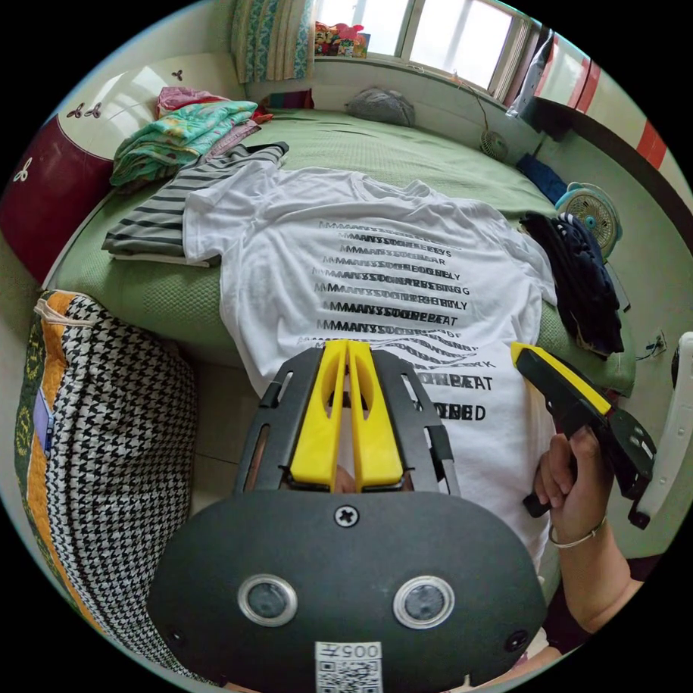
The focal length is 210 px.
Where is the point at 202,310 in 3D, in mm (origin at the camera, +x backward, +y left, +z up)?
(-254, 200, 51)

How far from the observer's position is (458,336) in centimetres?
25.0

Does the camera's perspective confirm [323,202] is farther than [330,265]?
Yes

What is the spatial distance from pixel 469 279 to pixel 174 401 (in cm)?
67.6

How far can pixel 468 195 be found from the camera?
1.378 feet

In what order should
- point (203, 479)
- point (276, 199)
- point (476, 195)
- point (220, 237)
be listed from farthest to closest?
point (203, 479), point (476, 195), point (276, 199), point (220, 237)

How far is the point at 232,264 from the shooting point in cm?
25.2

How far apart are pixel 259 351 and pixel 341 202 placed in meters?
0.28

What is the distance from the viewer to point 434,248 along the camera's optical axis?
299mm

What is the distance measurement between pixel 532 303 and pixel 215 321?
0.50 metres

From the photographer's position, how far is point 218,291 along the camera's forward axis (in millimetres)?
254

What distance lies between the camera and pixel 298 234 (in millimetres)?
289

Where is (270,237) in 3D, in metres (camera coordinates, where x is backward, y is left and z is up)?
(-0.283, 0.113, 0.163)

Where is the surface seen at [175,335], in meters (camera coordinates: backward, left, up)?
(-0.274, 0.273, 0.021)

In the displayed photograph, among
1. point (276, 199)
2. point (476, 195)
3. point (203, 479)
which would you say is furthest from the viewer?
point (203, 479)

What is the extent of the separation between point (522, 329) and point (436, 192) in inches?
13.35

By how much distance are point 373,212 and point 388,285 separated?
15.3cm

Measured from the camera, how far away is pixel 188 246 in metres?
0.23

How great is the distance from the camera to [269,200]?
0.29 meters

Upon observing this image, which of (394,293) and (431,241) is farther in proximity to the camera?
(431,241)

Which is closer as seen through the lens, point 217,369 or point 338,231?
point 338,231

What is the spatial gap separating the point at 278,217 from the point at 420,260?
23.3cm

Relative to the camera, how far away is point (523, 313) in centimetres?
27.0
